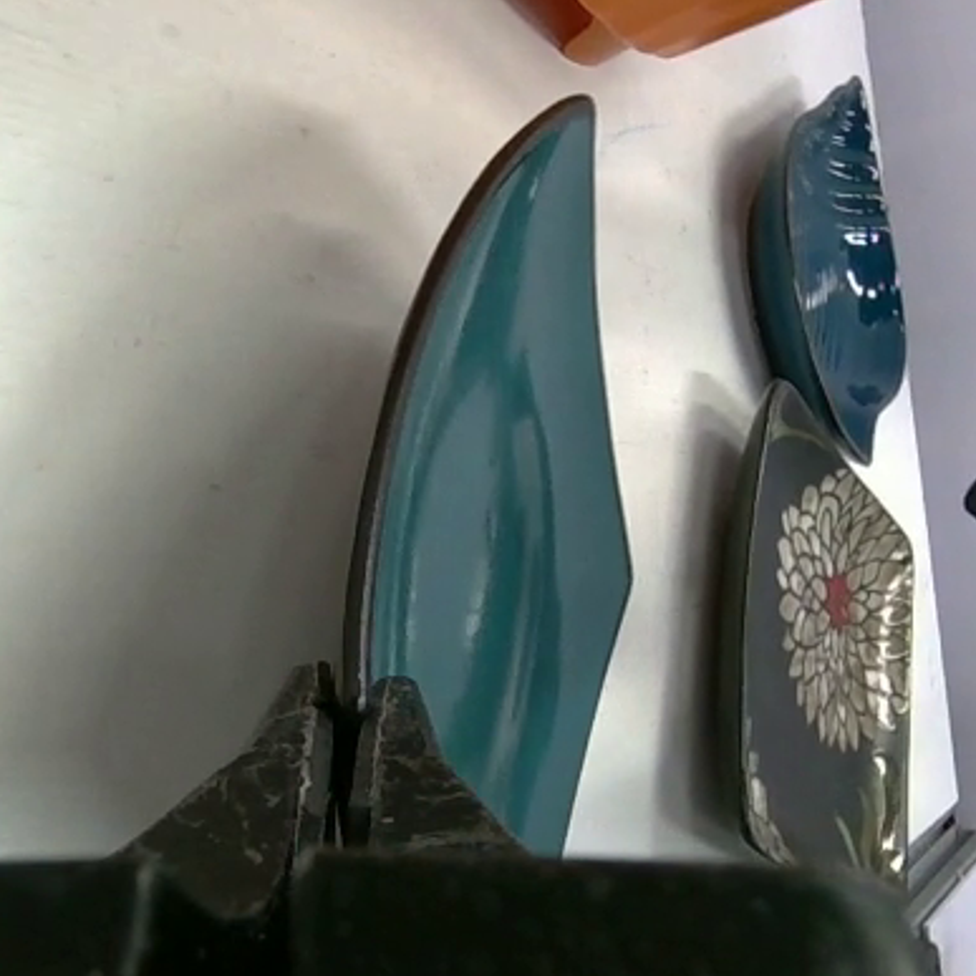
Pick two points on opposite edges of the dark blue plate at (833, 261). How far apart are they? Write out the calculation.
Physical span: about 15.5 cm
Edge pixels: (800, 118), (850, 457)
Span in pixels = sqrt((850 - 800)^2 + (457 - 118)^2) = 343 px
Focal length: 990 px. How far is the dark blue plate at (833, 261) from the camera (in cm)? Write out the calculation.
Depth = focal length * physical span / span in pixels = 990 * 15.5 / 343 = 44.7 cm
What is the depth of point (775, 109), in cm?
50.8
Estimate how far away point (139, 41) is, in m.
0.214
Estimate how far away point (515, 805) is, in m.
0.217
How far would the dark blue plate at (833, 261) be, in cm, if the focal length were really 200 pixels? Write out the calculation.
Depth = focal length * physical span / span in pixels = 200 * 15.5 / 343 = 9.0 cm
